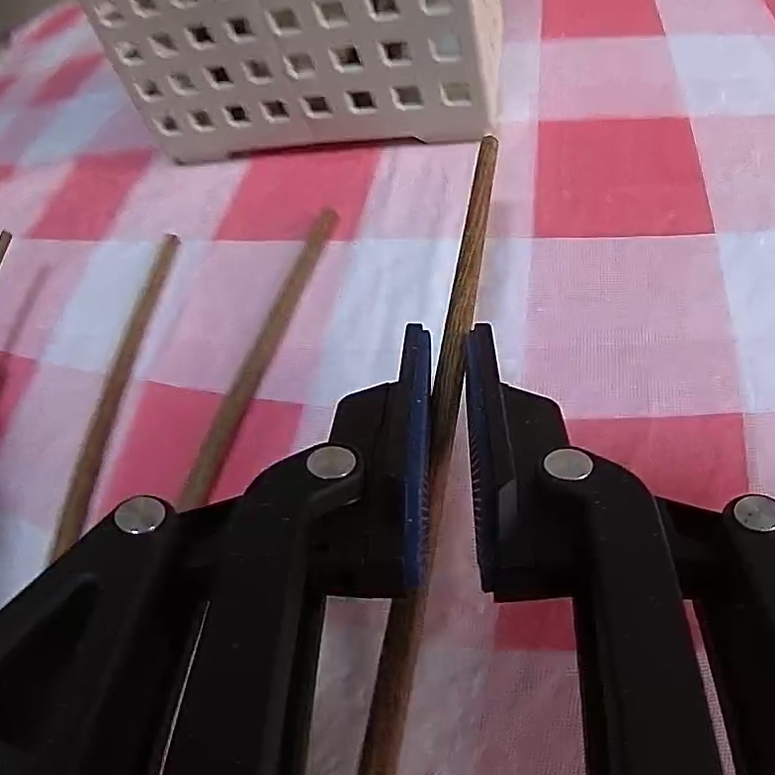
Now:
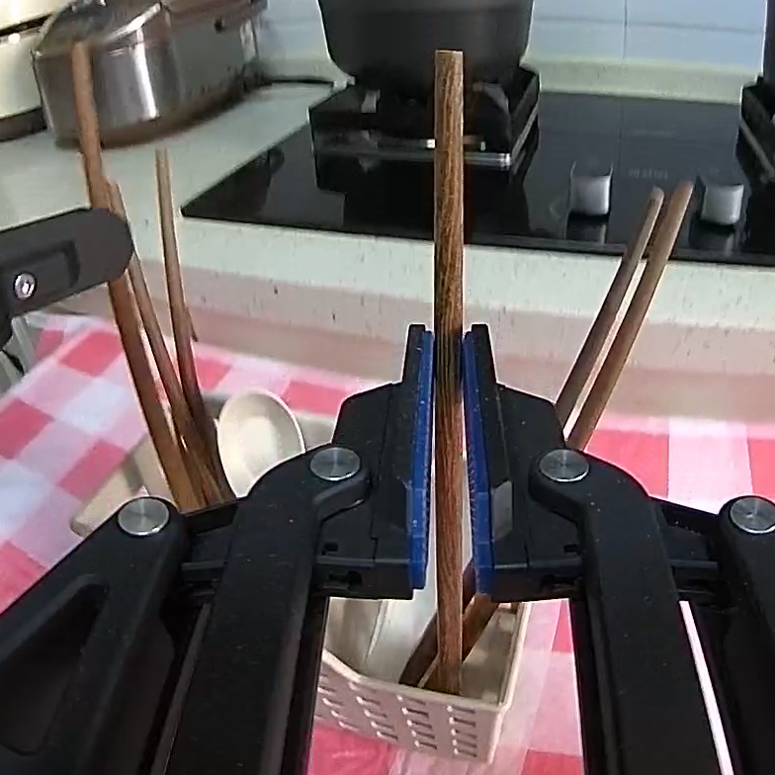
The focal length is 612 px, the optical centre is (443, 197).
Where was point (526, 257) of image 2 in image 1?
out of view
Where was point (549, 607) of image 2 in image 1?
[526, 14]
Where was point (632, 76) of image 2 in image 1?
out of view
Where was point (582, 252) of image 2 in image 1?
out of view
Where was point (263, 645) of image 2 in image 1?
on the gripper
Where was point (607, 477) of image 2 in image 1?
on the gripper
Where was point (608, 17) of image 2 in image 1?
out of view
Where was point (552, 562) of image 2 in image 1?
on the gripper
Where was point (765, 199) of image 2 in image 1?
out of view
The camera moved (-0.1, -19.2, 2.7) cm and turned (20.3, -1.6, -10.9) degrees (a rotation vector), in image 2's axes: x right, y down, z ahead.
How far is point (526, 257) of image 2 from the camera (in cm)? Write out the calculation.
In image 1: out of view, so can't triangulate
Depth by eye ≈ 42.8 cm
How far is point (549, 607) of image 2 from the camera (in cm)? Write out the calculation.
In image 1: (526, 14)
Lens distortion: too large to triangulate
Depth by eye ≈ 26.6 cm
